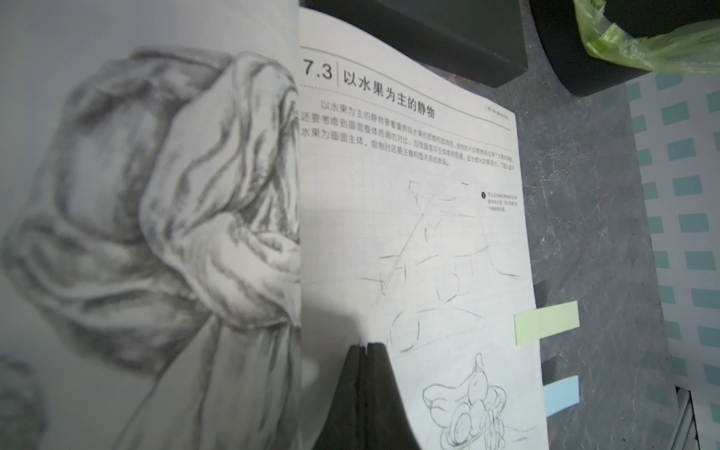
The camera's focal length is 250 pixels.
> What depth would a depth sensor at the camera report for the matte book located at (448, 241)? I need it in centimetres.
The range from the camera to the matte book located at (448, 241) is 13.4cm.
> between point (469, 380) and point (333, 309) which is further from camera
Measured from the camera, the farther of point (469, 380) and point (333, 309) is point (469, 380).
> Tell me which of point (598, 237) and point (373, 30) sits nearer to the lens.
In the depth comparison of point (598, 237) and point (373, 30), the closer one is point (373, 30).
> I'd like the distance from the camera to point (233, 123). I need it in centimetres.
The camera depth at point (233, 123) is 6.5cm.
> Tell me the distance from the viewpoint to point (478, 21). I need it in centimetres.
The depth of point (478, 21) is 15.5cm.
> Give me the depth of point (478, 433). I need it in centimetres.
The distance from the camera to point (478, 433) is 13.7cm.
> I'm wondering how far point (478, 21) is from the matte book located at (448, 241). I need it in centimetres.
The actual distance between the matte book located at (448, 241) and point (478, 21) is close to 12.9cm.
